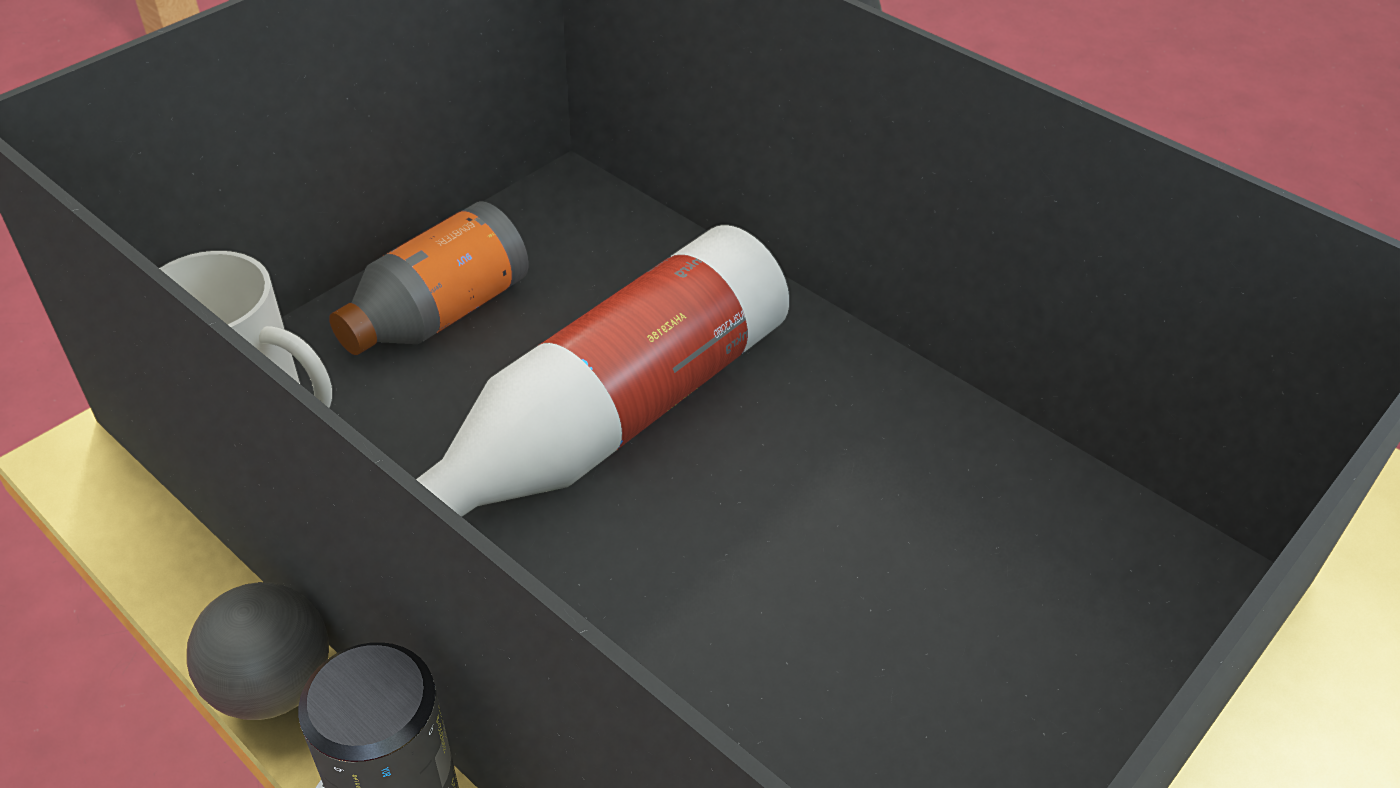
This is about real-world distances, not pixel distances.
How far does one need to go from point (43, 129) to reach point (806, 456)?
0.452 metres

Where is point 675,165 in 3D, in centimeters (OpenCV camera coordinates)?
(-1.7, -16.2, 90.5)

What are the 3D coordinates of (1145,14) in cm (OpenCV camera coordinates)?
(84.0, -71.6, 241.1)

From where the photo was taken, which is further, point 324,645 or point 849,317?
point 849,317

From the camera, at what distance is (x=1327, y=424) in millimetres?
650

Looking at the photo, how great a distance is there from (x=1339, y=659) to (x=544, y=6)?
64.0cm

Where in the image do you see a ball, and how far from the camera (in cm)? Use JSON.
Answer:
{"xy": [256, 650], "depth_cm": 60.1}

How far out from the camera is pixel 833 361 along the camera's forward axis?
2.717 ft

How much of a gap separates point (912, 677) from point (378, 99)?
0.483m

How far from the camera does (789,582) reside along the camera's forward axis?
2.313ft

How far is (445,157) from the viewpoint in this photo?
2.905ft

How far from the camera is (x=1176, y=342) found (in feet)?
2.257

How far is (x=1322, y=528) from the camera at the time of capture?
477mm

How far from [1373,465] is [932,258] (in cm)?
30.2

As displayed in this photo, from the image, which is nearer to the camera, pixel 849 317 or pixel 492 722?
pixel 492 722

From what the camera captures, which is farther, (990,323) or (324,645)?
(990,323)

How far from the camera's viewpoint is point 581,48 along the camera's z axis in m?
0.908

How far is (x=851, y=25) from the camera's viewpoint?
726 millimetres
